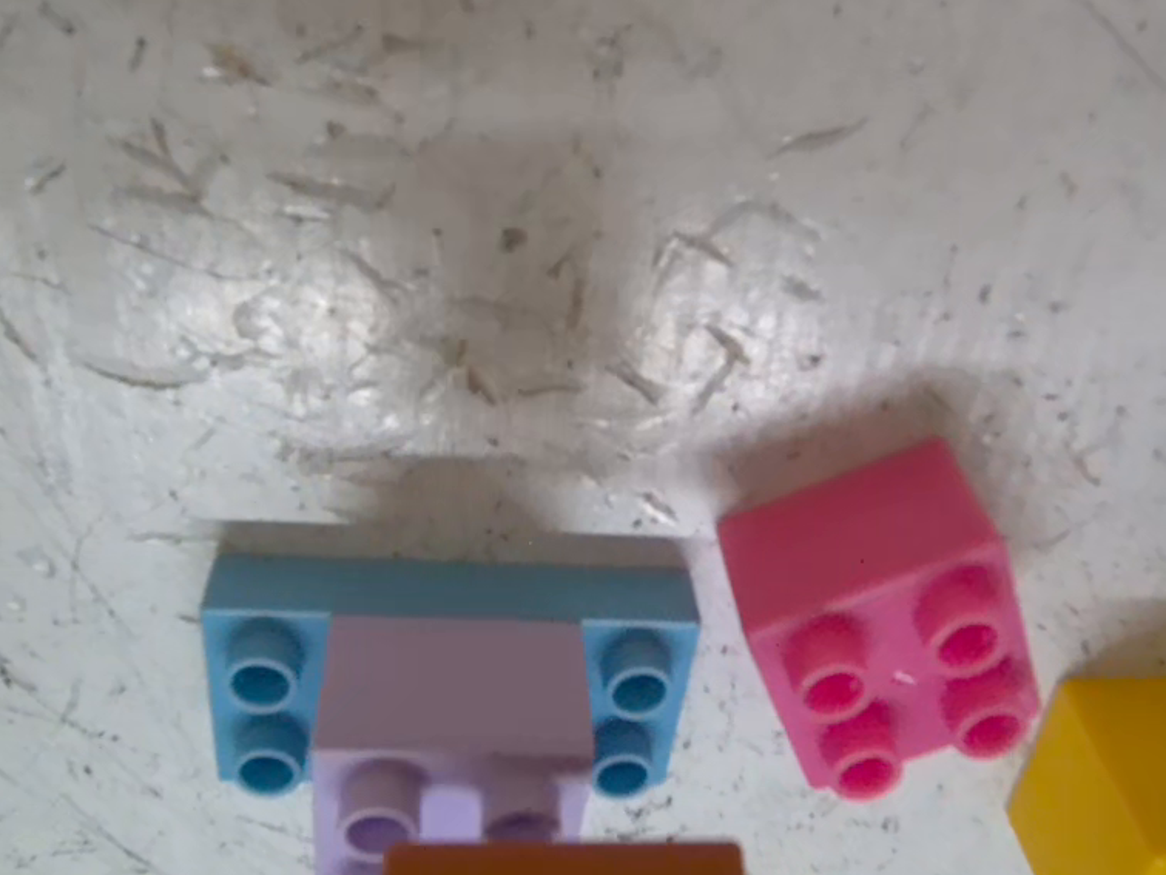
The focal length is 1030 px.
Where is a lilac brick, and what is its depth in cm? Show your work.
Location: (449, 739)
Endpoints: (313, 758), (593, 758)
Apparent span = 593 - 313 = 280 px
Physical span ≈ 3.1 cm
Distance = focal length × physical span / apparent span = 1030 × 3.1 / 280 = 11.4 cm
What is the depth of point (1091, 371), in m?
0.126
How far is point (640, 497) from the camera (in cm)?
13.2
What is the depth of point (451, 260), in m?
0.113
